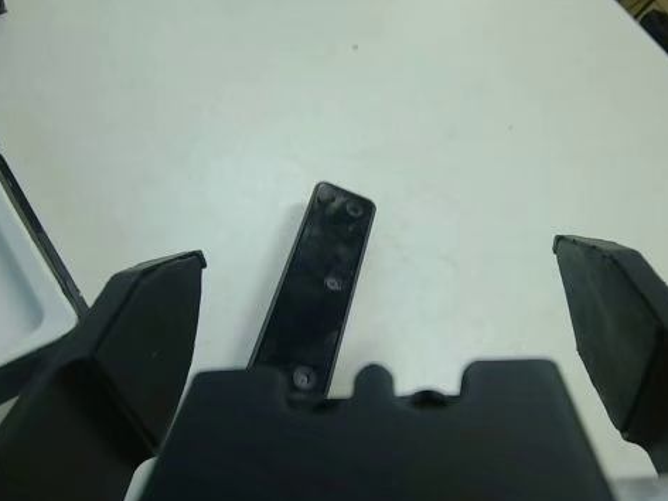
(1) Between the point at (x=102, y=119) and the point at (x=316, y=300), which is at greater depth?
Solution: The point at (x=102, y=119), I'd say.
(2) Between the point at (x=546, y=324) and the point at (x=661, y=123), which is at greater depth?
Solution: The point at (x=661, y=123), I'd say.
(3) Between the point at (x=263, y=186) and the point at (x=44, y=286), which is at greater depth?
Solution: The point at (x=263, y=186), I'd say.
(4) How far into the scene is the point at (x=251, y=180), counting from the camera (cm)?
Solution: Roughly 19.0 centimeters.
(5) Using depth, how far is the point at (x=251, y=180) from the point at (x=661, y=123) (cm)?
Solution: ~36.8 centimeters
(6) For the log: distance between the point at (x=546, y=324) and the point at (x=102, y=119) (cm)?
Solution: roughly 21.8 centimeters
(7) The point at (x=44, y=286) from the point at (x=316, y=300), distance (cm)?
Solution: It's about 7.9 centimeters.
